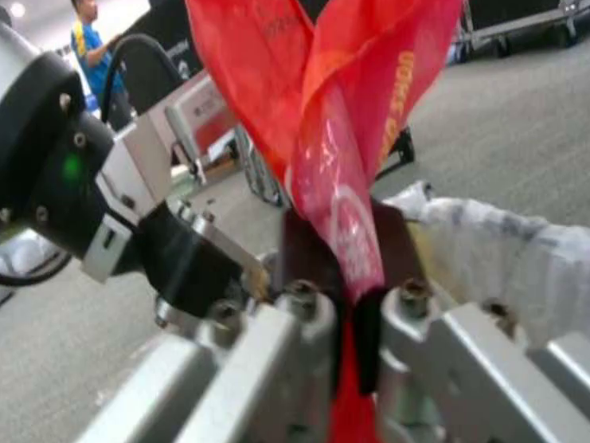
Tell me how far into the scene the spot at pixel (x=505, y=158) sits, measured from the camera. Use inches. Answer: 40.8
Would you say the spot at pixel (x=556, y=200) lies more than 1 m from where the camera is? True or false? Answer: false
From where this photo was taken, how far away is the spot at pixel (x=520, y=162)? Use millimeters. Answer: 982
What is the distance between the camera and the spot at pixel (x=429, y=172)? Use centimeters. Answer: 117.7
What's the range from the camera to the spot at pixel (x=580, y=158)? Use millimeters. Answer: 873
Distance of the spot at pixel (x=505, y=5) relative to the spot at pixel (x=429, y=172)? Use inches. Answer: 49.0
